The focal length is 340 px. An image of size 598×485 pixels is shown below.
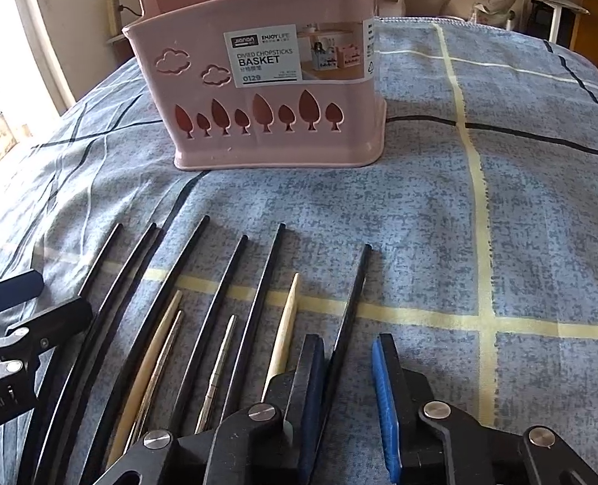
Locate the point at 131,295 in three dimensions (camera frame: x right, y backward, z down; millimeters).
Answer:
(-88, -163, 26)

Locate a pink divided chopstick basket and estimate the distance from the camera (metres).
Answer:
(291, 131), 0.197 metres

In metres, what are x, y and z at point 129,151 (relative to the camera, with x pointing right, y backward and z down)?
(-0.149, -0.267, -0.079)

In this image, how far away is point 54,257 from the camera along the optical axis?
0.197 m

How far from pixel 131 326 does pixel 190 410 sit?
55mm

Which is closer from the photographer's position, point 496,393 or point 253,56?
point 496,393

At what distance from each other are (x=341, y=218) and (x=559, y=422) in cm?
13.5

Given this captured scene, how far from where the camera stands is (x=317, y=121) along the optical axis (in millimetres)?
188

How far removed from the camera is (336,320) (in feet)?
0.439

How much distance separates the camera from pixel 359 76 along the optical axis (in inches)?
6.34

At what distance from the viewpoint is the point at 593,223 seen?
134mm

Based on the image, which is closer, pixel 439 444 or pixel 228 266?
pixel 439 444

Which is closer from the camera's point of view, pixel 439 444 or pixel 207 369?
pixel 439 444

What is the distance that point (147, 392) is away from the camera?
0.127 m

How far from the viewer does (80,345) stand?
0.485 feet

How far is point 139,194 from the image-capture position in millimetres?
215

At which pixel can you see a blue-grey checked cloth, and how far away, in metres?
[570, 219], 0.138 metres

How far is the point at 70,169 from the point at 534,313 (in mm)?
374

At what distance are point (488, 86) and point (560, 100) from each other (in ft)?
0.235
